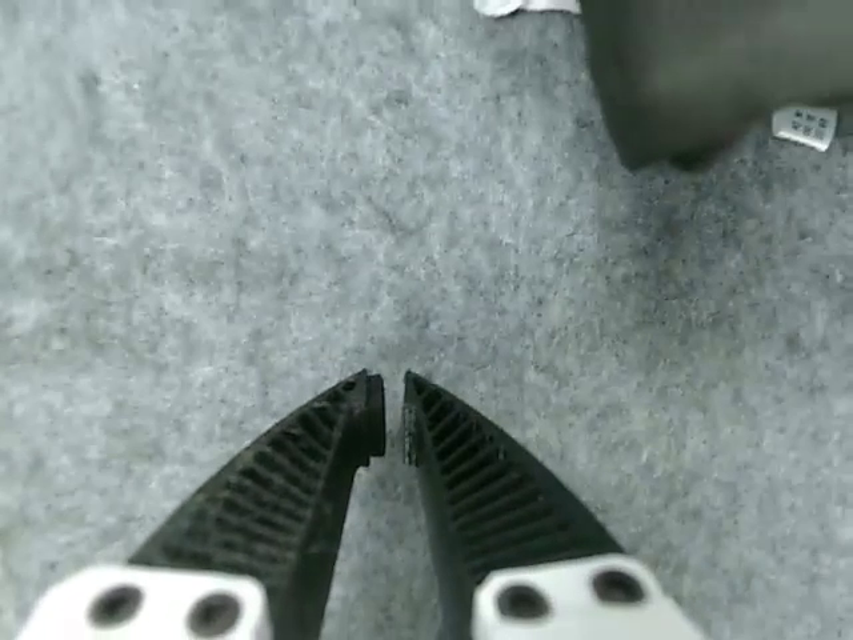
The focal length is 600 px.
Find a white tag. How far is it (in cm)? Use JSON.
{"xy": [807, 128], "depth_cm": 14.8}
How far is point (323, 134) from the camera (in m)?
0.14
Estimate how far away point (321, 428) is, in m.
0.11
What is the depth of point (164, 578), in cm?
7.6
